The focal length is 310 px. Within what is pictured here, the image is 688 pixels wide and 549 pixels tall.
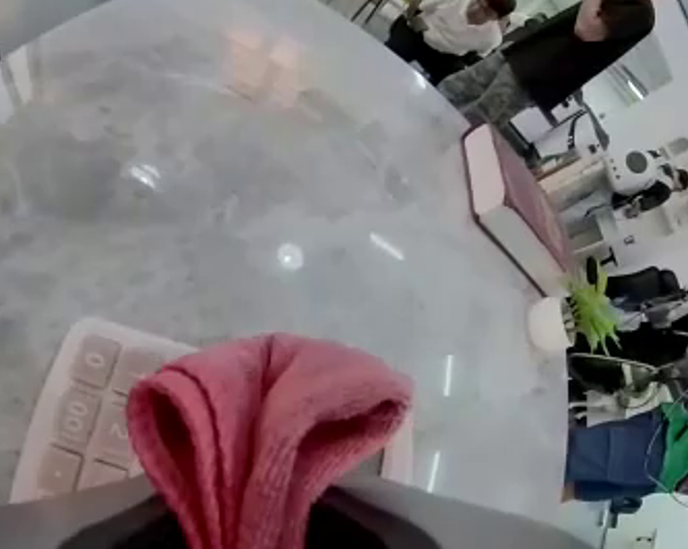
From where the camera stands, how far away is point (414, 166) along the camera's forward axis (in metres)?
0.30

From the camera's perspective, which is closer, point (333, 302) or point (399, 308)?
point (333, 302)

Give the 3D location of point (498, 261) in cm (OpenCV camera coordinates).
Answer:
(17.7, -1.7, 35.7)

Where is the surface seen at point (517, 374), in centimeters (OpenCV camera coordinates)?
(18.3, 9.7, 30.9)

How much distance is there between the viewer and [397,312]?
0.22 m

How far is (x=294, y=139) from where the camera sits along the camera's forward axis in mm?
213

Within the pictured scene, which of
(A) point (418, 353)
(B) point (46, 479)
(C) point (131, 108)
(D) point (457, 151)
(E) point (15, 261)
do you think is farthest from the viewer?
(D) point (457, 151)

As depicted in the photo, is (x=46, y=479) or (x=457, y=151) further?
(x=457, y=151)

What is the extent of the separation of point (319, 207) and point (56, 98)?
172 millimetres

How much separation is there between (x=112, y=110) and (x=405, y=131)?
0.900 feet

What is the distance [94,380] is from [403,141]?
1.058 ft

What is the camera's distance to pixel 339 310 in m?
0.18

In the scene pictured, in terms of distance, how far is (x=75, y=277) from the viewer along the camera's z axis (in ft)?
0.33

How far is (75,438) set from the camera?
7.1 cm

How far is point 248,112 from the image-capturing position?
197 millimetres

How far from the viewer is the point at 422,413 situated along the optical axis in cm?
20.1

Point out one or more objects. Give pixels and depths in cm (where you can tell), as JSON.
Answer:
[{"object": "pale pink calculator", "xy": [83, 413], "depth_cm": 7.5}, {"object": "folded pink-red cloth", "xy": [251, 453]}, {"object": "marble table", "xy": [160, 186], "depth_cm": 13.9}]

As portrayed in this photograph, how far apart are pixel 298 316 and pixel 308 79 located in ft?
0.71
